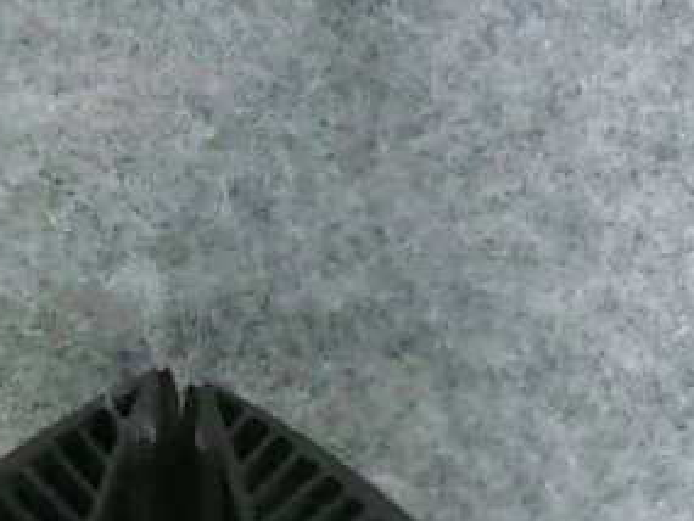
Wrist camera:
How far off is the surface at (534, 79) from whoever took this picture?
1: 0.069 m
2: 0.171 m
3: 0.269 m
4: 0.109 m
2: 0.171 m
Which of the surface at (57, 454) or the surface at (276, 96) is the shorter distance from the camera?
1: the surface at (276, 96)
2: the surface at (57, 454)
2: the surface at (57, 454)
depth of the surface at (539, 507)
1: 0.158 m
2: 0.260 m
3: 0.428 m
1: 0.158 m
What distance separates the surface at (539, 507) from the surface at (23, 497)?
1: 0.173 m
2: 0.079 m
2: 0.079 m
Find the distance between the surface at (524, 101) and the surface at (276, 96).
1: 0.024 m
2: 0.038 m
2: 0.038 m
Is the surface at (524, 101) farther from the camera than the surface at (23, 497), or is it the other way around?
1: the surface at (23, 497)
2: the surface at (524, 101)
2: the surface at (524, 101)
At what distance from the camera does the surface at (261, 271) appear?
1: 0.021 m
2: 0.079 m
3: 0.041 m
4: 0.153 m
4: 0.153 m
